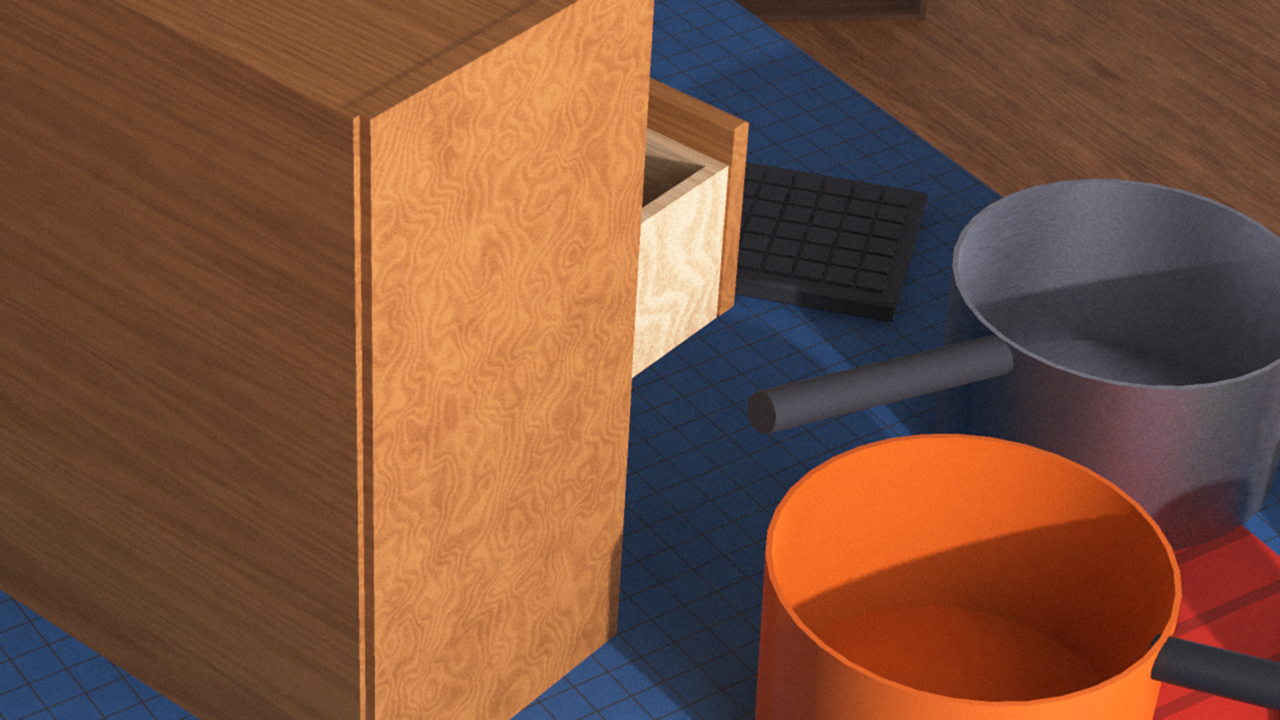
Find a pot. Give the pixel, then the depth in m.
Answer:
(1110, 318), 1.734 m

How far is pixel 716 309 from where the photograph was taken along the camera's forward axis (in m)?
1.509

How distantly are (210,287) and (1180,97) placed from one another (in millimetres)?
2266

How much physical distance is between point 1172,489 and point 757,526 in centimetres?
22.5

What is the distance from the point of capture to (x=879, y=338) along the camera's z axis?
5.725 feet

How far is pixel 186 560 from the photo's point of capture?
1.398 meters

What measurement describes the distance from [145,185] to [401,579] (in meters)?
0.213

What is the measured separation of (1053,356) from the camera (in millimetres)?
1730

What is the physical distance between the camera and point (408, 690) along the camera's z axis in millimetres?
1376

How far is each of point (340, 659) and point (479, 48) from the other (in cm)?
31.0

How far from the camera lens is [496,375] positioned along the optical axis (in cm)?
132.2

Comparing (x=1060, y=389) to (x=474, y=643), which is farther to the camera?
(x=1060, y=389)

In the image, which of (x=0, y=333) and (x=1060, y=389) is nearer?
(x=0, y=333)

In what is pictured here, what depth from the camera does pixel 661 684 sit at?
149.4 centimetres

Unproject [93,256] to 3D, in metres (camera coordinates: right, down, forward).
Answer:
(-0.249, -0.047, 1.330)

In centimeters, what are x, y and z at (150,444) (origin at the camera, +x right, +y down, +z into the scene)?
(-23.0, 4.0, 137.1)

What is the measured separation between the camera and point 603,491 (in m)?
1.448

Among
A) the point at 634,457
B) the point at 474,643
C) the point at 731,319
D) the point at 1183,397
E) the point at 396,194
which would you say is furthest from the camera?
the point at 731,319
